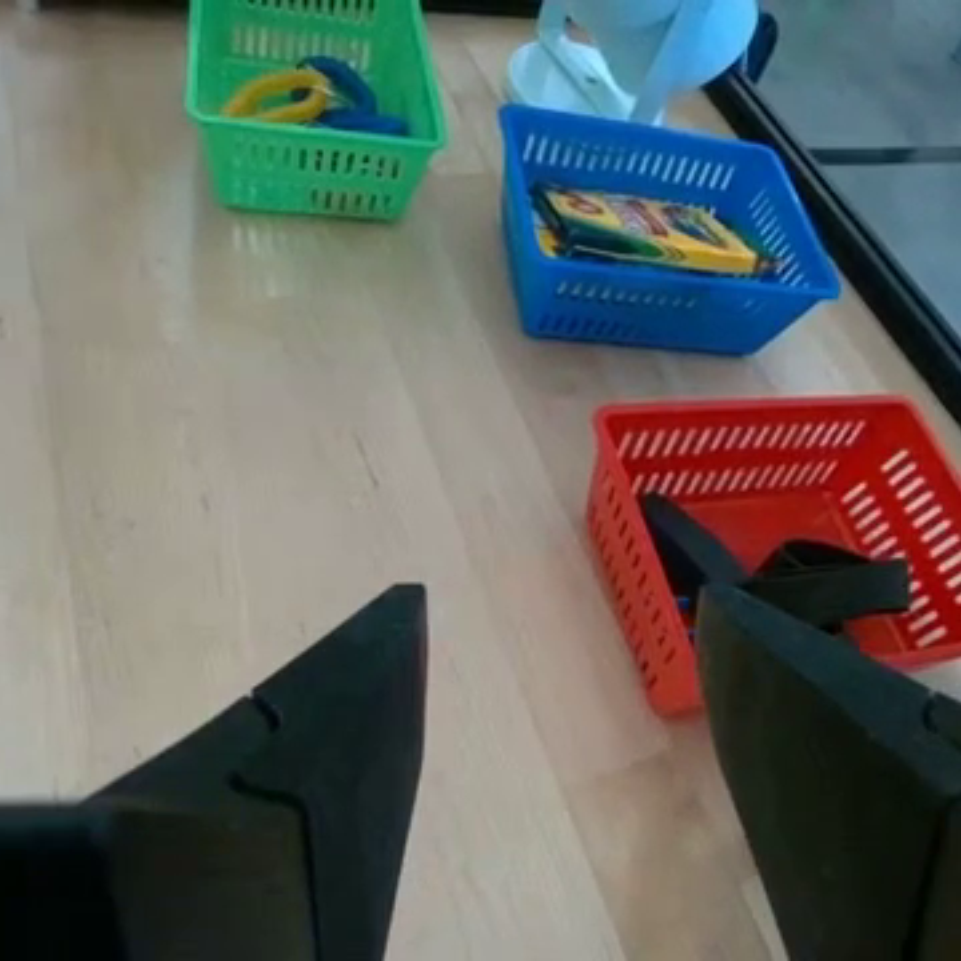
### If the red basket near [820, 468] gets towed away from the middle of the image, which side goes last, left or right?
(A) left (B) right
(A)

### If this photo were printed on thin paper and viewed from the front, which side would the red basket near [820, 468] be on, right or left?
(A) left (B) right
(B)

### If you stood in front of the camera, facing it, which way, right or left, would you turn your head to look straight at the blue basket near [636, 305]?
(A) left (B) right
(A)

